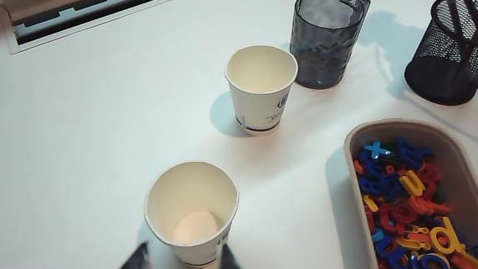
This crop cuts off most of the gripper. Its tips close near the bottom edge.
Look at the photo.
finger-to-paper cup at (191, 212) gap = 29 cm
